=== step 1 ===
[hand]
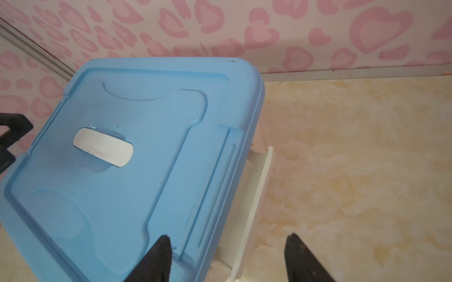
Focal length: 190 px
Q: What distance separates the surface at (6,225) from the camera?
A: 8.7 in
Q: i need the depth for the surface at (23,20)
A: 20.3 in
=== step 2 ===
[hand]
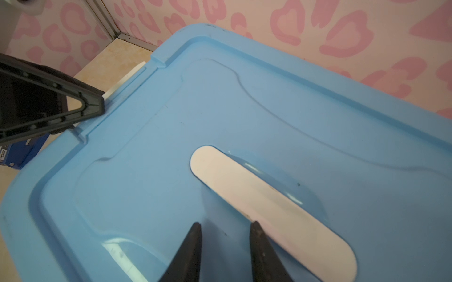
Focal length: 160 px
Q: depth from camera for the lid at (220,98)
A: 5.4 in
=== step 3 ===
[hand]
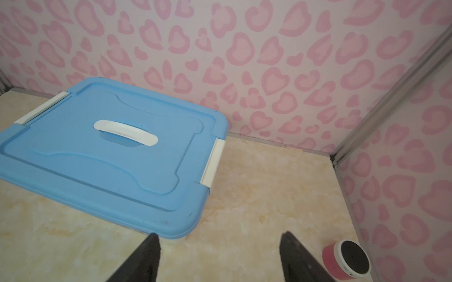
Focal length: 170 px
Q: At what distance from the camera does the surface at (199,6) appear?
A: 15.1 in
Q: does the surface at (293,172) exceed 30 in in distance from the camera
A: nope
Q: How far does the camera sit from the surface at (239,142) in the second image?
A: 4.7 in
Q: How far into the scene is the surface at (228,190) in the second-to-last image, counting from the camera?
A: 4.1 in
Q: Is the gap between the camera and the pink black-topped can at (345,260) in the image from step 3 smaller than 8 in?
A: nope
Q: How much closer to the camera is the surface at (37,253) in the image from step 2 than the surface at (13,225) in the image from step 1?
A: 4.6 in
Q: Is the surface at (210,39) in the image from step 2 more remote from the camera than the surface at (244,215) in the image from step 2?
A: yep
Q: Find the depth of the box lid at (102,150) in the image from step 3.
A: 10.0 in
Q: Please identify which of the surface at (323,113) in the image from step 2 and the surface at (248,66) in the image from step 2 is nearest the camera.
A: the surface at (323,113) in the image from step 2
